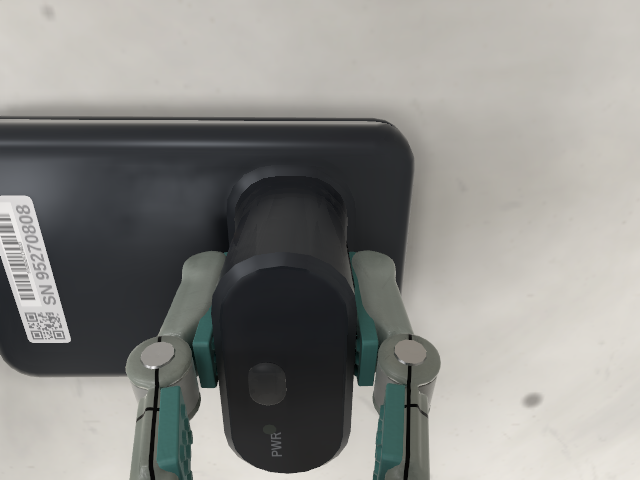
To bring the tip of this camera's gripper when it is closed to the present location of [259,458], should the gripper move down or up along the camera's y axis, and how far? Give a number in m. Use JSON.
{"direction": "down", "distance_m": 0.037}

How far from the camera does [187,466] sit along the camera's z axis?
79 millimetres

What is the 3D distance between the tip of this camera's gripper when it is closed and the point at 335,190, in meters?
0.033

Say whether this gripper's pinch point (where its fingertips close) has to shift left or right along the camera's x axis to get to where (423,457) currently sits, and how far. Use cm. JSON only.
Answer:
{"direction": "right", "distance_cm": 2.6}

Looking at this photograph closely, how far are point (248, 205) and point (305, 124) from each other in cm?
3.0

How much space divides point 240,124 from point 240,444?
0.277 feet

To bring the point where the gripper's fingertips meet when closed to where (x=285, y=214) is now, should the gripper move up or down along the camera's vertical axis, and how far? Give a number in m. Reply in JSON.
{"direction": "up", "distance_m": 0.021}

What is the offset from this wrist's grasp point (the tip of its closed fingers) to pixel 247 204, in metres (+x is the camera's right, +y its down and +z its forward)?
(-0.012, -0.025, 0.005)

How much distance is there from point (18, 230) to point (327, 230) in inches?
3.75

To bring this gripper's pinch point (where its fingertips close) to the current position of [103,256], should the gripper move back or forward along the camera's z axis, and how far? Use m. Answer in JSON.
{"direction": "forward", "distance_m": 0.018}

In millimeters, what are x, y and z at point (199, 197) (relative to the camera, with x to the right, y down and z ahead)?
(-35, -12, 130)

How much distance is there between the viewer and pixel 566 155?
151 mm

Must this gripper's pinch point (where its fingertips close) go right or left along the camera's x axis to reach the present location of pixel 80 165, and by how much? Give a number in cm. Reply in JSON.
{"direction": "left", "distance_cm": 5.9}

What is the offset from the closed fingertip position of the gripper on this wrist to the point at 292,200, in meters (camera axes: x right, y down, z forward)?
(0.001, -0.025, -0.007)

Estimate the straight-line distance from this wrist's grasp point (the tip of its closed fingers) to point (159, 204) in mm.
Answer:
48

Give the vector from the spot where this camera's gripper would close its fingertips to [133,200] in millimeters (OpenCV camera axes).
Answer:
(-46, -27, 11)

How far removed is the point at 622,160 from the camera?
0.501 ft

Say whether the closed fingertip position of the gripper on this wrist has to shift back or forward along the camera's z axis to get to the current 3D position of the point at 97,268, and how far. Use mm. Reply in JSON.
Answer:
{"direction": "forward", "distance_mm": 20}

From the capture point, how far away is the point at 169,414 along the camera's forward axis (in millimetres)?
81

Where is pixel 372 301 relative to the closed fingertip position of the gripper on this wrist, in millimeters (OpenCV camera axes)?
(20, -1, -13)
